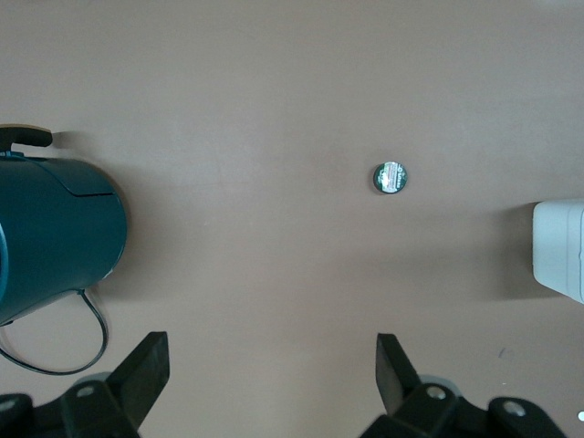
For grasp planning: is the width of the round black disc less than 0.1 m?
yes
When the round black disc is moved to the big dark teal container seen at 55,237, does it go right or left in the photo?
left
